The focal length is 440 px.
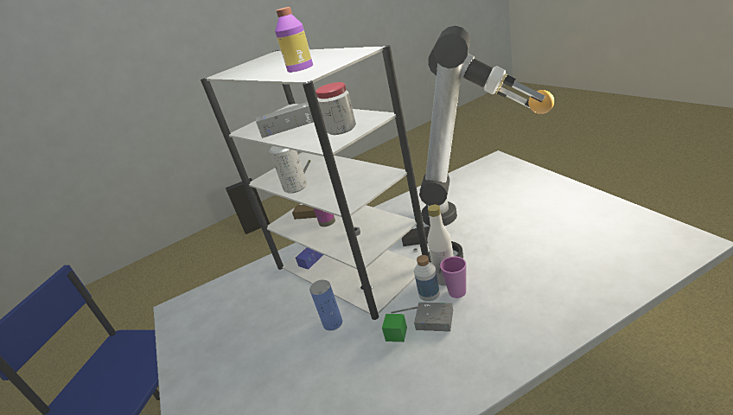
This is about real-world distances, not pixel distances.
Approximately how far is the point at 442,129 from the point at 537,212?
412 millimetres

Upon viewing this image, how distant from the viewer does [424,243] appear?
1215 millimetres

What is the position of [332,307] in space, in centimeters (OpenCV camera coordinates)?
(-8.5, 24.9, 109.6)

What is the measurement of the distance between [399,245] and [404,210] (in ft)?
0.665

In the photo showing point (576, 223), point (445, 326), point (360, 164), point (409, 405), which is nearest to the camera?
point (409, 405)

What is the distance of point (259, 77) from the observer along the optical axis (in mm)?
972

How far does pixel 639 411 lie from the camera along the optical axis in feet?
5.368

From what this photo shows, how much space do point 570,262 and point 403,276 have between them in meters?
0.446

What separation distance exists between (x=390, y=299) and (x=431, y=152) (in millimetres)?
453

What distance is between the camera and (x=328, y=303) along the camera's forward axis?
3.558 ft

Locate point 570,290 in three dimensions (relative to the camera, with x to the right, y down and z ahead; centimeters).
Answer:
(50.0, 20.2, 107.3)

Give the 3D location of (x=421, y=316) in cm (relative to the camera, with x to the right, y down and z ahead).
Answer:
(13.4, 26.7, 107.0)

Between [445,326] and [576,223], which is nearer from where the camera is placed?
[445,326]

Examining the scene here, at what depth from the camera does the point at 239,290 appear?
1.364 m

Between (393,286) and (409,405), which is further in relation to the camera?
(393,286)

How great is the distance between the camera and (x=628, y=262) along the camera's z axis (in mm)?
1108

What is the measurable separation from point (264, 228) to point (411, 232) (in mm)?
453

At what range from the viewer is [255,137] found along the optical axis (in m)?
1.112

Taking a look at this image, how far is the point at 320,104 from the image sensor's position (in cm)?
96.9

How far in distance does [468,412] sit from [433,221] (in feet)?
1.435

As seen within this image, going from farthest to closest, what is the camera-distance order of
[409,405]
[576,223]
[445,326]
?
[576,223] > [445,326] > [409,405]

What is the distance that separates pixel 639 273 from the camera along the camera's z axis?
1069mm
